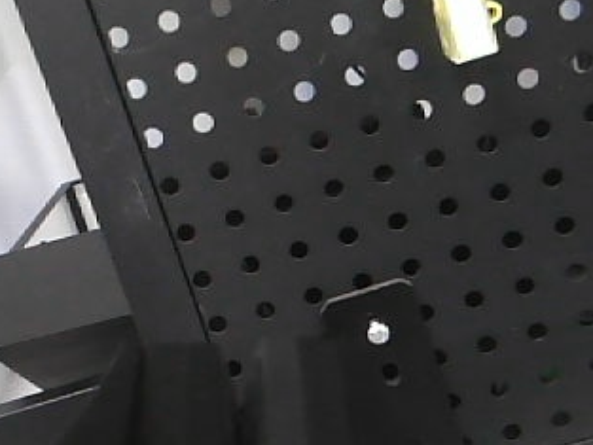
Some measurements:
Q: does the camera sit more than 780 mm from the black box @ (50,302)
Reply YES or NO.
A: NO.
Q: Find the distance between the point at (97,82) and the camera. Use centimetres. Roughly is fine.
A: 27 cm.
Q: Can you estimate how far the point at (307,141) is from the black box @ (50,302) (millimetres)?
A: 129 mm.
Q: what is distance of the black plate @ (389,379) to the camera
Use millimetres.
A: 303 mm.
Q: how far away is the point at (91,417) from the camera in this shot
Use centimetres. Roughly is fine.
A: 9 cm.
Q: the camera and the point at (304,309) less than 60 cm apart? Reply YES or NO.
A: YES.
